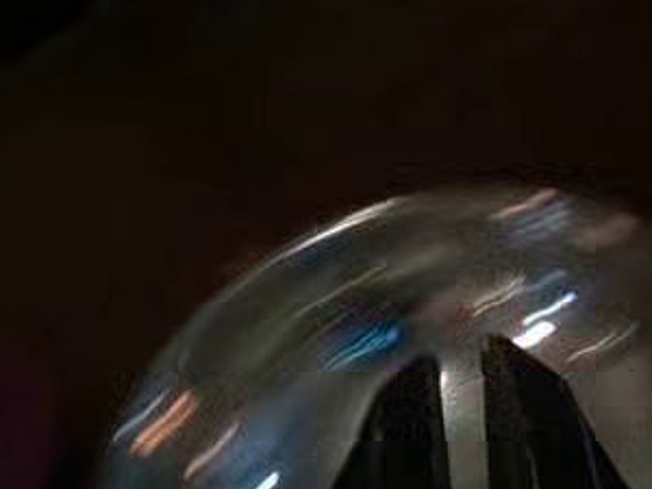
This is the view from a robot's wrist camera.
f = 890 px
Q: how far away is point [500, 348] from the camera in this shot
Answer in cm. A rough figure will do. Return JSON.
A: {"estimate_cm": 11}
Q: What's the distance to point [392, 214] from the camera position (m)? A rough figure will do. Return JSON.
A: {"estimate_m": 0.29}
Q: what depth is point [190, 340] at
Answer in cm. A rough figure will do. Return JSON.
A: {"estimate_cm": 30}
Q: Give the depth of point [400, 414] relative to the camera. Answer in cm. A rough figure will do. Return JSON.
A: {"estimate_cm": 9}
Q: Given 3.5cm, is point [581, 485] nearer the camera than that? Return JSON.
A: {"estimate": false}
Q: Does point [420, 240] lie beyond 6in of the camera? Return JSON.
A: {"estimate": true}
